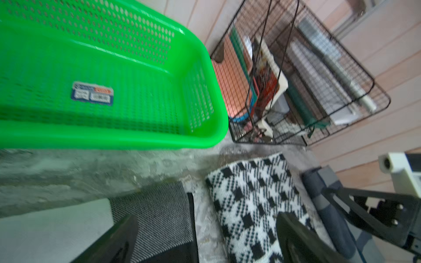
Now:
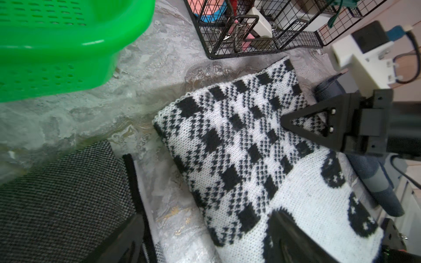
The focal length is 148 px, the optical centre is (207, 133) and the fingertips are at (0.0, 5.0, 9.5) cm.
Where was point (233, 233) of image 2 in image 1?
[247, 259]
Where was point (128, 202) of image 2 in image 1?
[189, 221]
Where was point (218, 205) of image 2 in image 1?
[239, 237]
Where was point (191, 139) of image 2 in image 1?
[227, 191]
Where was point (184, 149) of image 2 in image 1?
[222, 196]
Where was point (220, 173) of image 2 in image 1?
[241, 216]
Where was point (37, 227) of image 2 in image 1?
[148, 222]
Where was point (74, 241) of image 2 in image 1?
[161, 237]
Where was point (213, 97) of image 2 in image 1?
[239, 168]
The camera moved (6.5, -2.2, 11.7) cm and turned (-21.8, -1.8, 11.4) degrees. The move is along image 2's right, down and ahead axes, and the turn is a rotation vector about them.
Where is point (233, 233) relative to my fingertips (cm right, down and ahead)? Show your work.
Same point in image 1: (247, 259)
Lens distortion: small
Without the rotation = (247, 259) rotated by (21.8, 1.8, -11.4) degrees = (259, 176)
Shift in y = 176 - 233 = -57 px
Pixels from centre = 176 - 133 = 43 px
Depth = (focal length · move down - pixels from centre · move ahead) / shift = (148 · (-2.2) - 43 · 11.7) / (-57) = (-325.6 - 503.1) / (-57) = -828.7 / (-57) = 14.5 cm
Right of the camera ≈ 2.6 cm
Down from the camera ≈ 9.2 cm
From the fingertips = (right, down, depth) - fingertips = (2.6, 9.2, 14.5) - (0.0, 5.0, 9.5) = (2.6, 4.2, 5.0) cm
Between the fingers? no
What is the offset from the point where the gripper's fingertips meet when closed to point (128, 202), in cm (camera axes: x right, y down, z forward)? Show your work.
Same point in image 1: (189, 221)
Lens distortion: small
Without the rotation = (189, 221) rotated by (21.8, 1.8, -11.4) degrees = (206, 158)
Shift in x = 206 - 128 = 78 px
Pixels from centre = 206 - 207 = -1 px
Depth = (focal length · move right - pixels from centre · move ahead) / shift = (148 · 6.5 - (-1) · 11.7) / 78 = (962 - (-11.7)) / 78 = 973.7 / 78 = 12.5 cm
Right of the camera ≈ -6.7 cm
Down from the camera ≈ 5.4 cm
From the fingertips = (right, down, depth) - fingertips = (-6.7, 5.4, 12.5) - (0.0, 5.0, 9.5) = (-6.7, 0.4, 3.0) cm
Between the fingers? no
